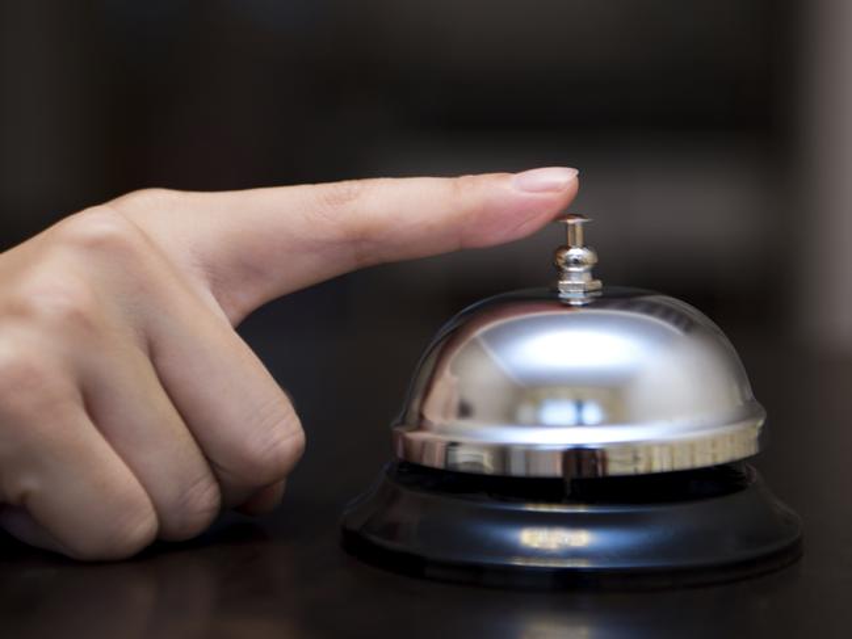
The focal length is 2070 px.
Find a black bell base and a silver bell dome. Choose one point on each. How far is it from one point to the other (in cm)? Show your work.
Black bell base: pixel (575, 526), depth ≈ 37.6 cm
Silver bell dome: pixel (578, 383), depth ≈ 38.5 cm
Gap across the image ≈ 2.6 cm
Depth gap = 38.5 - 37.6 = 0.9 cm
Straight-line distance = sqrt(gap across the image^2 + depth gap^2) = sqrt(2.6^2 + 0.9^2) = 2.8 cm
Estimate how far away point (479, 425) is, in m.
0.387
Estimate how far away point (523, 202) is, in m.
0.441
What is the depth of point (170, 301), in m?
0.419
